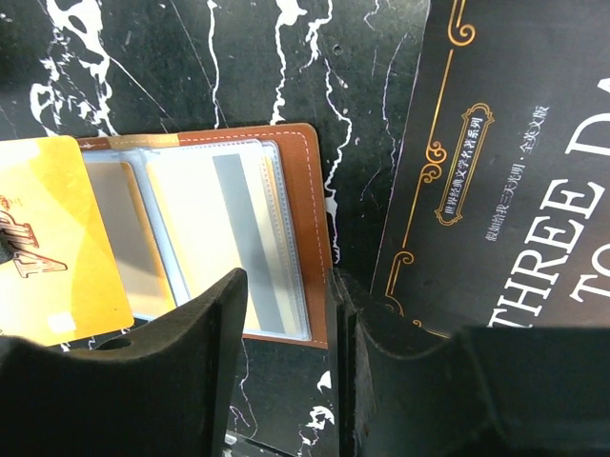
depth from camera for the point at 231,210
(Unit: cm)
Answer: 15.2
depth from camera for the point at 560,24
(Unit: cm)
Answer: 8.7
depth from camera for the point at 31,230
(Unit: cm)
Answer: 13.2
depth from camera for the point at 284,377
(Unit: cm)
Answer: 20.4
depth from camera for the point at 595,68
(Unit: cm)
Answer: 8.9
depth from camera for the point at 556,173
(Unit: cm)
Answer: 10.4
